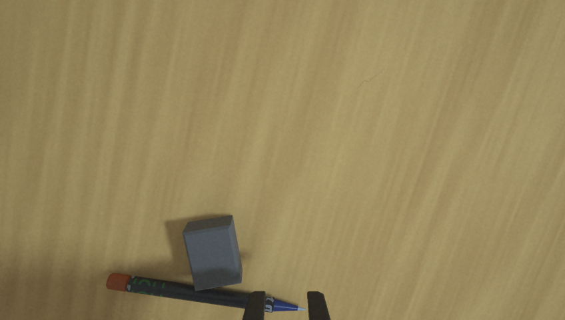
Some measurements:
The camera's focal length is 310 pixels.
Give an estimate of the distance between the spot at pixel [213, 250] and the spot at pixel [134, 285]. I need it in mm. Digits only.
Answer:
47
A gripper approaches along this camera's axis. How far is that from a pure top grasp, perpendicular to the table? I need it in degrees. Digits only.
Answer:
13
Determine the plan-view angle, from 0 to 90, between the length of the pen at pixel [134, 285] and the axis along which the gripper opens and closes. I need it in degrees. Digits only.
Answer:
13
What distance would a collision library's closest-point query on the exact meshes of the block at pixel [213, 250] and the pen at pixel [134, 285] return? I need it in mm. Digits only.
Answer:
4
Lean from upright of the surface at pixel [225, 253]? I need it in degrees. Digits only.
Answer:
90
